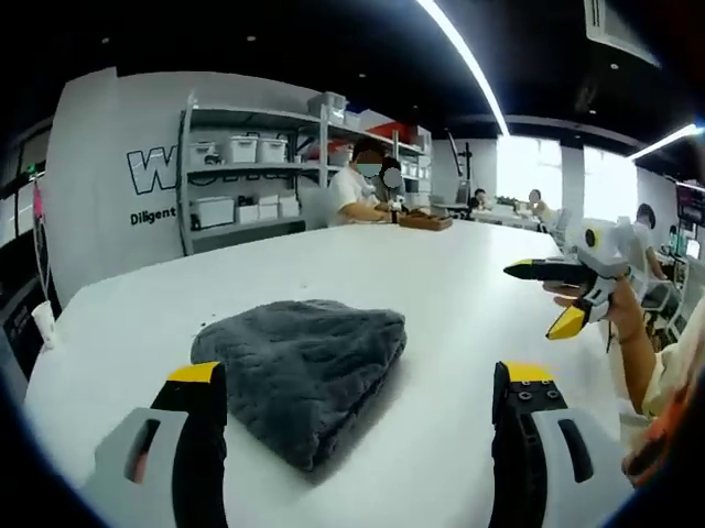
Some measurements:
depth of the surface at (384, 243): 90.1 cm
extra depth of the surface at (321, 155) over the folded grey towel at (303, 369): 216.4 cm
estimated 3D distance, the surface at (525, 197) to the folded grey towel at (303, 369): 609.9 cm
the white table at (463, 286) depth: 48.2 cm
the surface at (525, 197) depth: 437.7 cm
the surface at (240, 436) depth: 15.1 cm
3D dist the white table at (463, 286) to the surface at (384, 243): 45.7 cm
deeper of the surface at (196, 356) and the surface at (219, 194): The surface at (219, 194)
